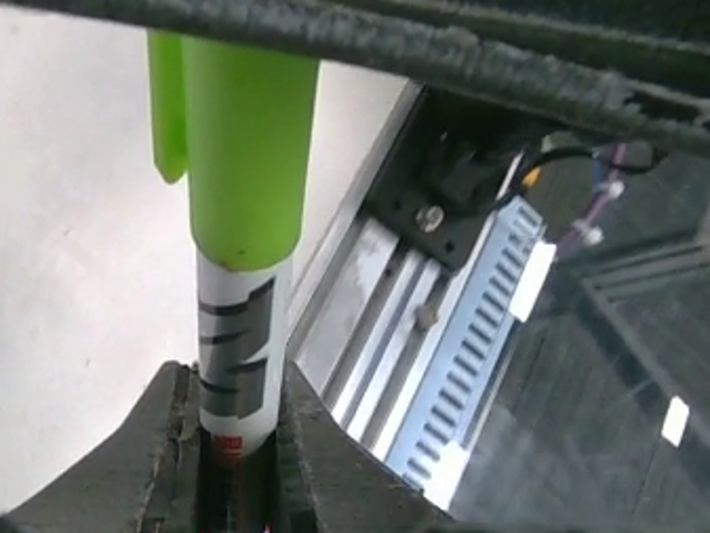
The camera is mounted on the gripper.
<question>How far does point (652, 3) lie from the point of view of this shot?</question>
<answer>5.6 centimetres</answer>
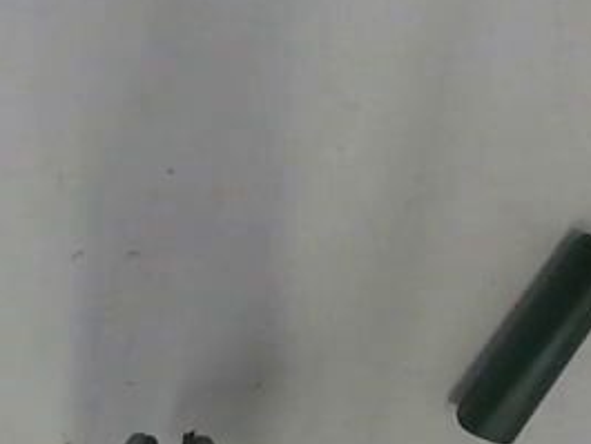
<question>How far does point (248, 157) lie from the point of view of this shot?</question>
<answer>14.6 centimetres</answer>
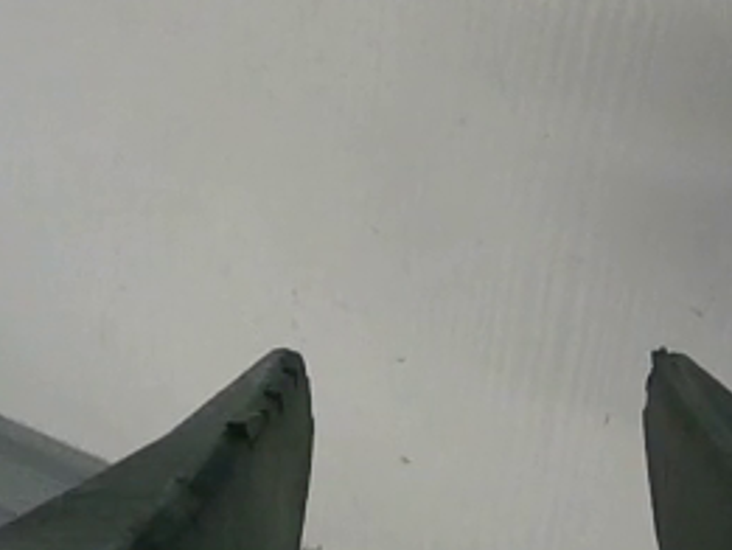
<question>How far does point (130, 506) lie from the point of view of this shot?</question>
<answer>9.3 centimetres</answer>
